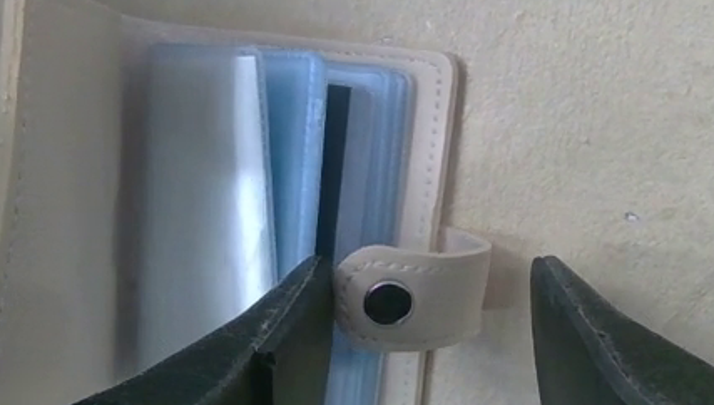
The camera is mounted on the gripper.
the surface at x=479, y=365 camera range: 7 inches
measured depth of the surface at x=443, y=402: 7 inches
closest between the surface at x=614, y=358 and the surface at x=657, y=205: the surface at x=614, y=358
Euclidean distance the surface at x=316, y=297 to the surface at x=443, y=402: 3 inches
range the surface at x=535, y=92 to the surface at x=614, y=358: 3 inches
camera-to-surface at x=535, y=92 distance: 6 inches
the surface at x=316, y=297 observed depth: 5 inches
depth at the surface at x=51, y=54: 6 inches
